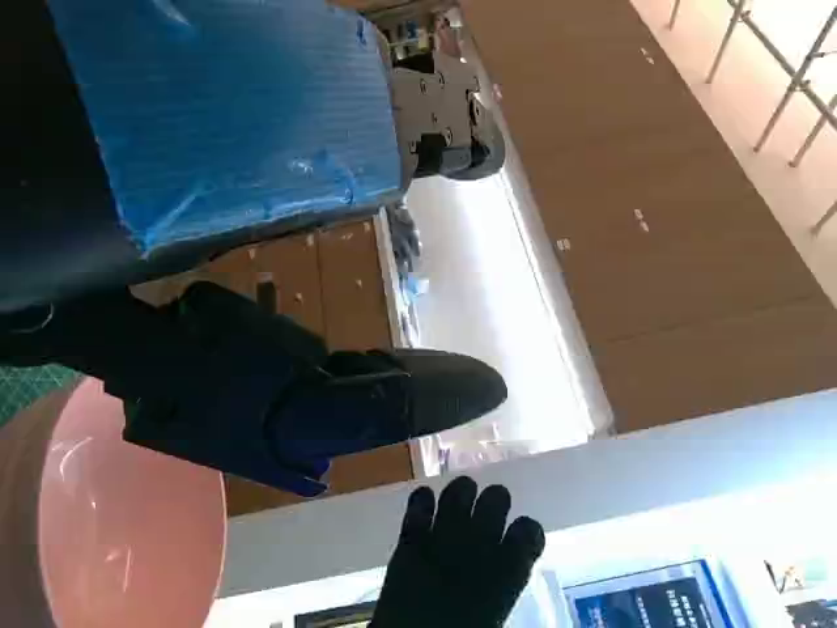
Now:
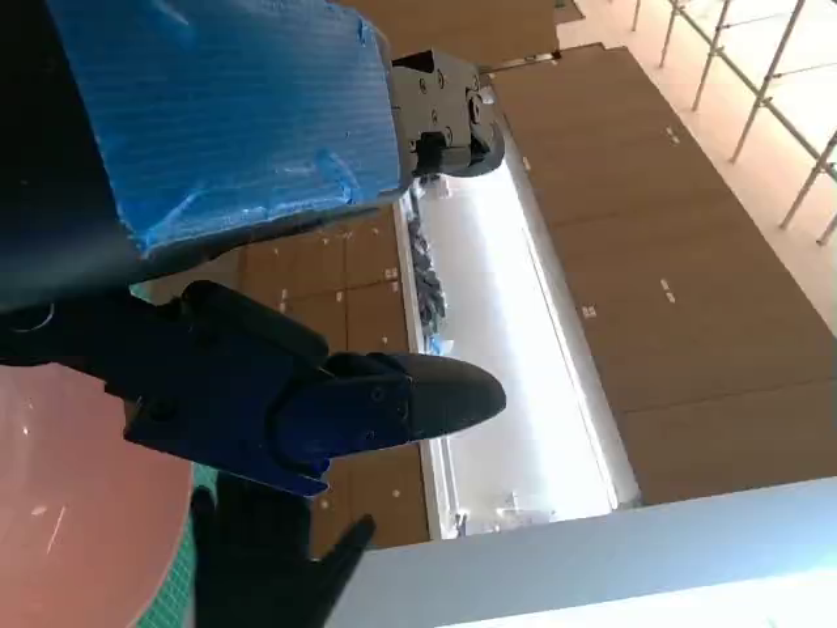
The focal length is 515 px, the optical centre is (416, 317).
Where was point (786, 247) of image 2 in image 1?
[760, 172]
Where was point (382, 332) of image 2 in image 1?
[356, 277]
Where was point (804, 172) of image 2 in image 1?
[780, 90]
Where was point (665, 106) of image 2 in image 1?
[639, 24]
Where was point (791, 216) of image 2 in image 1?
[766, 138]
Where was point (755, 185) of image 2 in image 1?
[730, 106]
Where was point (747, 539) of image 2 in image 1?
[714, 459]
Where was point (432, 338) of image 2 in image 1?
[407, 278]
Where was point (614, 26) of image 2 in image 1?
out of view
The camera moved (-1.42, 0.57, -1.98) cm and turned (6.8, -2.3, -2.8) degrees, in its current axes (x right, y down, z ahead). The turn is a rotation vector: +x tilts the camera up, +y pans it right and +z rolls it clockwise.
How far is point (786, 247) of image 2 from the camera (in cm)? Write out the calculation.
Match in image 1: (760, 172)
Lens distortion: small
Corrected for the turn = (760, 172) rotated by (-6.8, 2.3, 2.8) degrees = (787, 250)
Shift in y = 250 - 247 = 3 px, too small to triangulate
Estimated depth ≈ 252.5 cm
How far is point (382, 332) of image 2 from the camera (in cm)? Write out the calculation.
Match in image 1: (356, 277)
Lens distortion: small
Corrected for the turn = (356, 277) rotated by (-6.8, 2.3, 2.8) degrees = (378, 336)
Shift in x = 378 - 382 = -4 px, too small to triangulate
Estimated depth ≈ 226.6 cm
